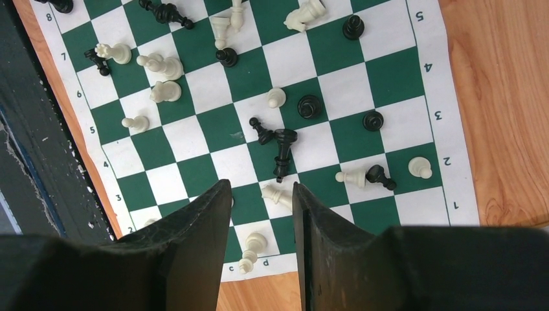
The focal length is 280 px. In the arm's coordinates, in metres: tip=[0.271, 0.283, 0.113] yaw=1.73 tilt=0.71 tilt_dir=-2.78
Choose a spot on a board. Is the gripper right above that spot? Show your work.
Board: at (384, 72)
Going straight down, the gripper lands at: (283, 156)
Error right in the picture ≈ 0.077 m
Error up in the picture ≈ 0.066 m
Picture right, in the arm's axes = (cos(yaw), sin(yaw)) = (cos(1.73), sin(1.73)) = (-0.159, 0.987)
Picture up, in the arm's axes = (-sin(yaw), cos(yaw)) = (-0.987, -0.159)
Move = error right * picture right + error up * picture up = 0.077 * (-0.159, 0.987) + 0.066 * (-0.987, -0.159) = (-0.077, 0.066) m
Target = tip + move = (0.271, 0.283) + (-0.077, 0.066) = (0.194, 0.349) m
Distance to move = sqrt((-0.077)^2 + 0.066^2) = 0.101 m
Lined up (within 0.02 m)? 0.101 >= 0.02, so no
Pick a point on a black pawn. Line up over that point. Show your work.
Black pawn: at (265, 134)
Going straight down, the gripper lands at: (283, 156)
Error right in the picture ≈ -0.014 m
Error up in the picture ≈ 0.018 m
Picture right, in the arm's axes = (cos(yaw), sin(yaw)) = (cos(1.73), sin(1.73)) = (-0.159, 0.987)
Picture up, in the arm's axes = (-sin(yaw), cos(yaw)) = (-0.987, -0.159)
Move = error right * picture right + error up * picture up = -0.014 * (-0.159, 0.987) + 0.018 * (-0.987, -0.159) = (-0.016, -0.017) m
Target = tip + move = (0.271, 0.283) + (-0.016, -0.017) = (0.255, 0.266) m
Distance to move = sqrt((-0.016)^2 + (-0.017)^2) = 0.023 m
Lined up before moving (within 0.02 m)? 0.023 >= 0.02, so no
